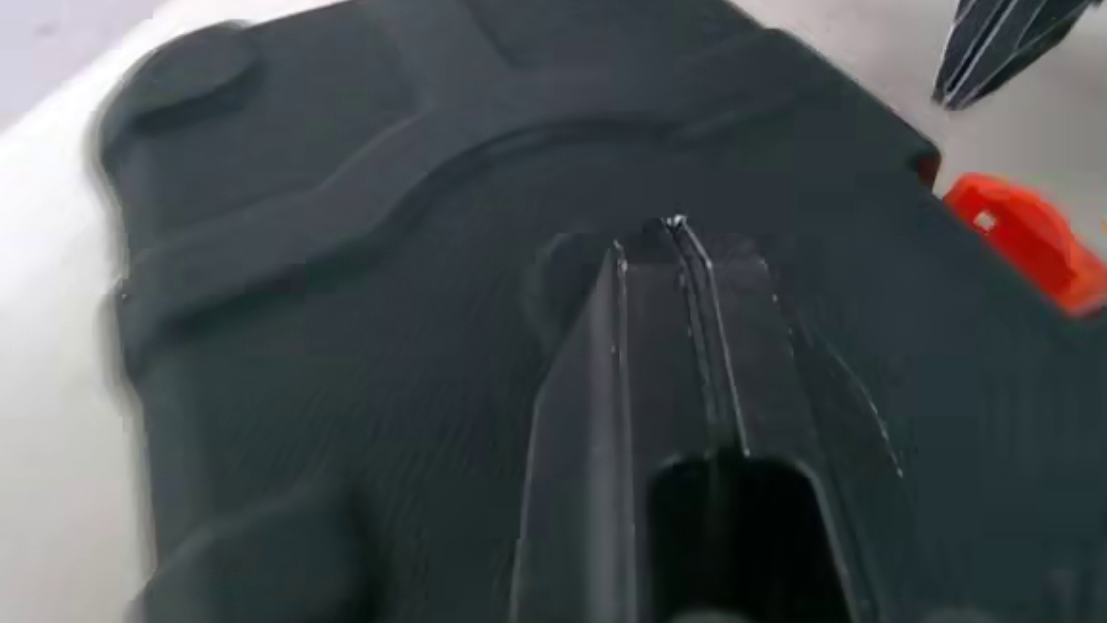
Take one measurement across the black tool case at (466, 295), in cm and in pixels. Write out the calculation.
True size: about 15.8 cm
Opposite edges: (116, 310), (1017, 273)
Size in the image = sqrt((1017 - 116)^2 + (310 - 273)^2) = 902 px
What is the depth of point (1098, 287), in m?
0.129
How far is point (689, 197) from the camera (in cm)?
12.9
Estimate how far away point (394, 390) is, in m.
0.119
